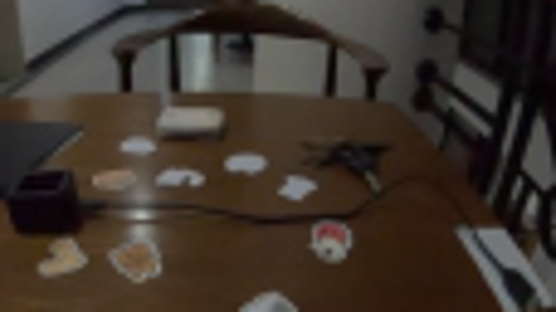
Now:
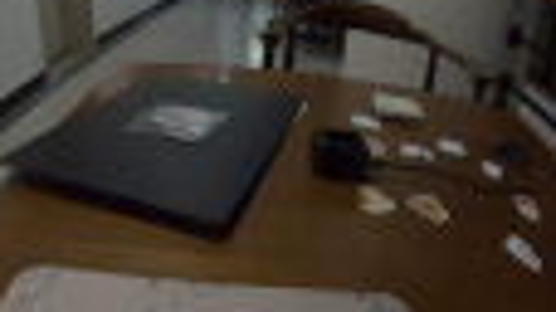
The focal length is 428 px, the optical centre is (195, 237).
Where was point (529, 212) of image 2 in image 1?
[330, 245]
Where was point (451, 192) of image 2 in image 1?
[193, 231]
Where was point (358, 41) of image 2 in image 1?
[266, 45]
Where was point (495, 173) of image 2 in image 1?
[298, 191]
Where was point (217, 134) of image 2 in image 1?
out of view
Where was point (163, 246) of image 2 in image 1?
out of view
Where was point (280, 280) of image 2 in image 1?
out of view
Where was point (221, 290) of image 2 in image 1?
out of view
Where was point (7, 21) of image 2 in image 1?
out of view
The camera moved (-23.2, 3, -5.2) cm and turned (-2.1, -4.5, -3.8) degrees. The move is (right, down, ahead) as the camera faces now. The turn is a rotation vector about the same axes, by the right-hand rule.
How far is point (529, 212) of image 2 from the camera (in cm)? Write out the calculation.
Same point in image 1: (330, 245)
Lens distortion: too large to triangulate
Estimated depth: about 35.0 cm
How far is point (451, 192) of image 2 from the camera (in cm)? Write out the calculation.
Same point in image 1: (193, 231)
Lens distortion: too large to triangulate
Estimated depth: about 37.2 cm
